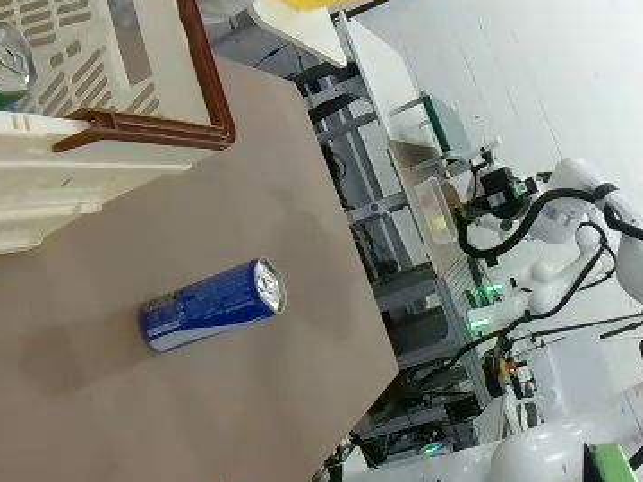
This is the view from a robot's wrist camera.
Seen from the camera, the point at (581, 38) lies at a depth of 3592 mm.
The range from the camera to the point at (608, 146) is 3678 mm.
Seen from the camera, the point at (547, 29) lies at a depth of 3647 mm.
Between the point at (160, 199) and the point at (462, 472), the nearer to the camera turns out to be the point at (160, 199).
From where the picture was taken, the point at (239, 441) is about 747 mm away.
In the real scene, the point at (462, 472) and the point at (608, 146) are separated by 3221 mm, point to point.
